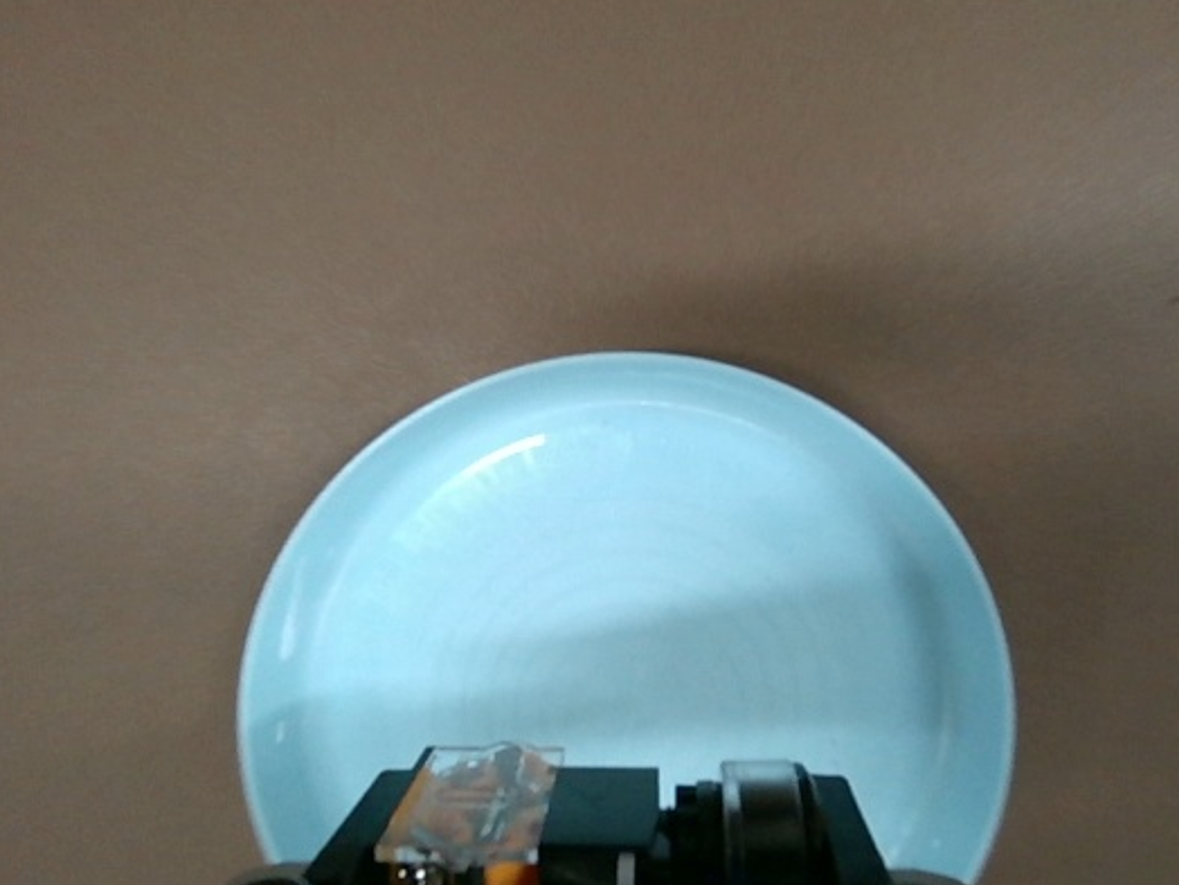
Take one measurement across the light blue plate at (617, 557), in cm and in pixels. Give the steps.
True size ≈ 17.5 cm
Opposite edges: (262, 600), (998, 622)
Size in pixels = √((998 − 262)² + (622 − 600)²) = 736 px
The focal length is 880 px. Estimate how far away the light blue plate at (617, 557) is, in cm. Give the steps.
Depth = focal length × true size ÷ size in pixels = 880 × 17.5 ÷ 736 = 20.9 cm
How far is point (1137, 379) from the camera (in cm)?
21.9
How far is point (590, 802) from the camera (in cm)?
13.3
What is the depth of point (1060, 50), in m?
0.21
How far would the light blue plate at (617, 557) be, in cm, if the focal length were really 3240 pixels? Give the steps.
Depth = focal length × true size ÷ size in pixels = 3240 × 17.5 ÷ 736 = 77.0 cm
